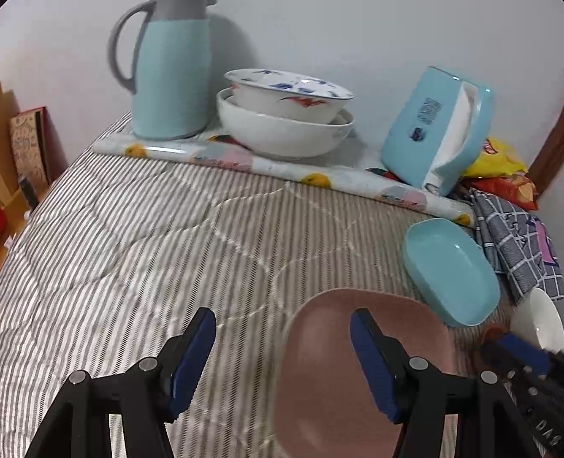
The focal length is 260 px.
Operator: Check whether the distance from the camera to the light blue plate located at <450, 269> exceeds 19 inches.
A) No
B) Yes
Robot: A
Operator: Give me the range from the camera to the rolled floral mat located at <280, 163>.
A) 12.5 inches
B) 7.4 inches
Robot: A
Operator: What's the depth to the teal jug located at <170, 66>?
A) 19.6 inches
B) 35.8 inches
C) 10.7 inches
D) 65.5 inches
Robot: C
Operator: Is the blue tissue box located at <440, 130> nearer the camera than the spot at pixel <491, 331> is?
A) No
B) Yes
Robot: A
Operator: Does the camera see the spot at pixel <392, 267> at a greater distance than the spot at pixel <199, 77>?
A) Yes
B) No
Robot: B
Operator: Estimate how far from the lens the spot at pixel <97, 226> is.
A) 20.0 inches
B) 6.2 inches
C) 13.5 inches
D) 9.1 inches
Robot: D
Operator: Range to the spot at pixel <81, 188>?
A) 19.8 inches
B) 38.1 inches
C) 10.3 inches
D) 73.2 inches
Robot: C
